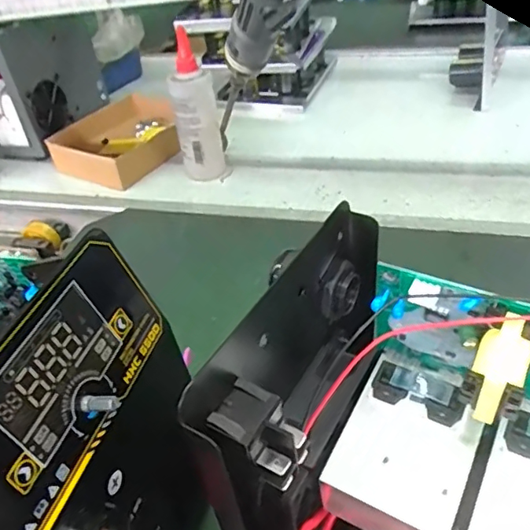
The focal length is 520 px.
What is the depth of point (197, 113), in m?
0.59
